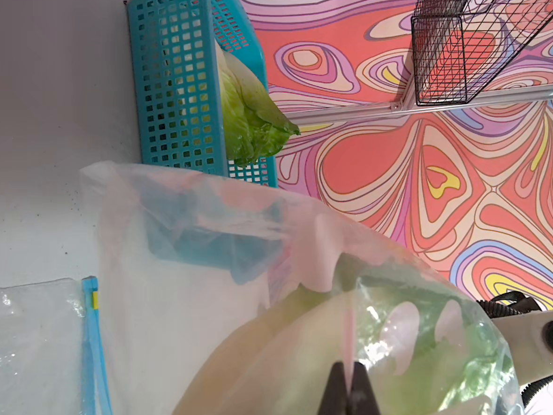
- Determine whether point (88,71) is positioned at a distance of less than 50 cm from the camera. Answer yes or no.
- yes
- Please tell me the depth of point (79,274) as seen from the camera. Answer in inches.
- Point (79,274) sits about 11.9 in away.
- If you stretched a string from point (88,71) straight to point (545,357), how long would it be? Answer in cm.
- approx 44.1 cm
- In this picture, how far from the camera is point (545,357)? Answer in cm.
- 18.3 cm, roughly.
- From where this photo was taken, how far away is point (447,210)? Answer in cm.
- Its depth is about 81.6 cm.
